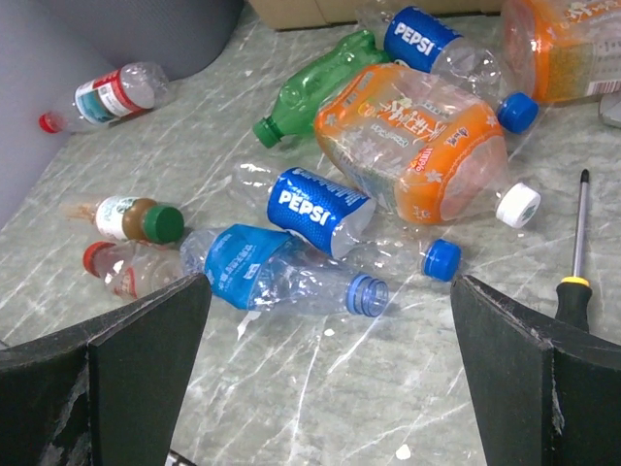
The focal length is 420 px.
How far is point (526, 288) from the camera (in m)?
0.307
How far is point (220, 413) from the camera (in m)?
0.350
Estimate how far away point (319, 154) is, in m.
0.451
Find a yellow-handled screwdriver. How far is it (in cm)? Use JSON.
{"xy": [573, 291], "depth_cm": 27.6}
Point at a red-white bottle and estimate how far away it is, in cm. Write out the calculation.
Position in the image: (131, 91)
Endpoints: (95, 80), (111, 121)
Size in pixels = sqrt((111 - 95)^2 + (121 - 80)^2) = 44 px
True size ≈ 5.9 cm
Distance = focal length * true size / size in pixels = 420 * 5.9 / 44 = 56.3 cm
